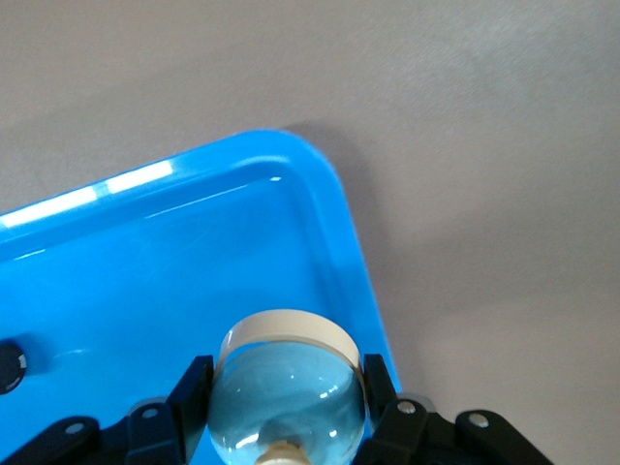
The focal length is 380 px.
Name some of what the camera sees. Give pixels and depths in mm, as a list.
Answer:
- blue bell (287, 387): 120 mm

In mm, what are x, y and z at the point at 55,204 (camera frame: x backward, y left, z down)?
(-173, 119, -14)

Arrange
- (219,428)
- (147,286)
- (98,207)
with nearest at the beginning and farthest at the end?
(219,428), (98,207), (147,286)

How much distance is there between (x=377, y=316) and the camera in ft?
0.60

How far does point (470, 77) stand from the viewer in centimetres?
18.2

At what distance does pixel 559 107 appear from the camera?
18.3cm

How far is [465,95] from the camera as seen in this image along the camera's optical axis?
0.18m

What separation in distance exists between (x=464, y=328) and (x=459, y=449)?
12.5cm

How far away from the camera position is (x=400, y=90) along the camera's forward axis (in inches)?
7.31

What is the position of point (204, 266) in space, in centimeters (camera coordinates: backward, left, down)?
(-21.2, 6.1, 1.9)

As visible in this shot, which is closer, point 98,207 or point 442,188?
point 98,207

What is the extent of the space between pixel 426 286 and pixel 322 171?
95 millimetres

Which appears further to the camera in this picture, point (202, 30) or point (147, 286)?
point (147, 286)

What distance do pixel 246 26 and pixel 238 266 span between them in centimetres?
12.4

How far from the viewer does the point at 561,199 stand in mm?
194

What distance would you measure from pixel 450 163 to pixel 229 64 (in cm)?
12.4

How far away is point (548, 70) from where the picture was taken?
0.18 metres

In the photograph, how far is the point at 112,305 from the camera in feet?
0.73
